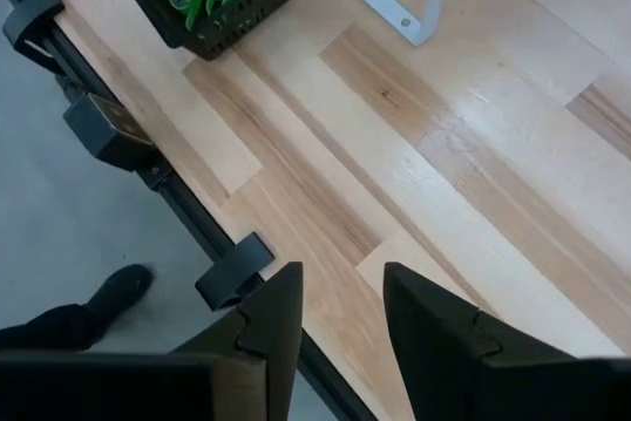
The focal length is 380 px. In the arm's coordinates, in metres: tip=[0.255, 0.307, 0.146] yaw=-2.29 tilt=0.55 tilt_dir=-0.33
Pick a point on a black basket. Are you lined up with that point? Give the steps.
Black basket: pixel (222, 27)
Going straight down, the gripper lands at: (374, 271)
Gap right in the picture ≈ -0.103 m
Gap up in the picture ≈ 0.173 m
Picture right, in the arm's axes = (cos(yaw), sin(yaw)) = (cos(-2.29), sin(-2.29)) = (-0.659, -0.752)
Picture up, in the arm's axes = (-sin(yaw), cos(yaw)) = (0.752, -0.659)
Move = gap right × picture right + gap up × picture up = -0.103 × (-0.659, -0.752) + 0.173 × (0.752, -0.659) = (0.198, -0.037) m
Goal = tip + move = (0.255, 0.307) + (0.198, -0.037) = (0.453, 0.270) m
Distance to move = √(0.198² + (-0.037)²) = 0.201 m
Lined up (within 0.02 m)? 0.201 ≥ 0.02, so no
